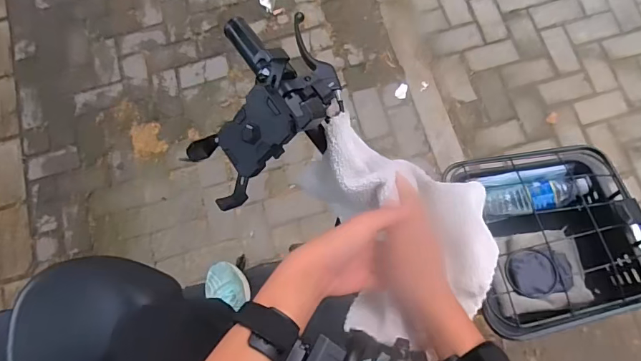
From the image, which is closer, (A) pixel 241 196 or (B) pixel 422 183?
(A) pixel 241 196

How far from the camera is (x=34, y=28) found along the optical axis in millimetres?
1689

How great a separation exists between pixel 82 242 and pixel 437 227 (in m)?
1.402

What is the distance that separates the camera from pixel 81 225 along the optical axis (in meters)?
1.564

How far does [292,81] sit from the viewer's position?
53.6cm

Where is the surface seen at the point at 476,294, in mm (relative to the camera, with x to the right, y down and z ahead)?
(194, 141, 534)

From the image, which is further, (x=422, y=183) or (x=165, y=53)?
(x=165, y=53)

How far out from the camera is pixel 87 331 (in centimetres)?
76.3

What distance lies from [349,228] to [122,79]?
150.3 cm

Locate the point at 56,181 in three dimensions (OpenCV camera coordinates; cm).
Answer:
(-96.4, 0.3, 160.5)

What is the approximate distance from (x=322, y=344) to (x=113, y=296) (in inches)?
22.00

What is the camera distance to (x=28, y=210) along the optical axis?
5.207 feet

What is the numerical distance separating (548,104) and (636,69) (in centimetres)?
35.6

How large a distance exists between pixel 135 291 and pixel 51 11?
142.3 centimetres

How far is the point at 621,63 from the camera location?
1553 millimetres

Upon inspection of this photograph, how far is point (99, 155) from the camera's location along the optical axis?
5.264 feet

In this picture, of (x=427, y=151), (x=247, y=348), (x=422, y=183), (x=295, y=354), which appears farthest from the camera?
(x=427, y=151)

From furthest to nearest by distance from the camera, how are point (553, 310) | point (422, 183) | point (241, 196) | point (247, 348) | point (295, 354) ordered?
point (553, 310) → point (422, 183) → point (241, 196) → point (295, 354) → point (247, 348)

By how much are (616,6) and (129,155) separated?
190.5 centimetres

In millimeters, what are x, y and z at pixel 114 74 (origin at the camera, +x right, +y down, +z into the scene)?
(-779, -402, 1647)

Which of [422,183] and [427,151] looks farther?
[427,151]

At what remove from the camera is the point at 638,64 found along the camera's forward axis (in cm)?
153.9

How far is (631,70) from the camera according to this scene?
1545 millimetres
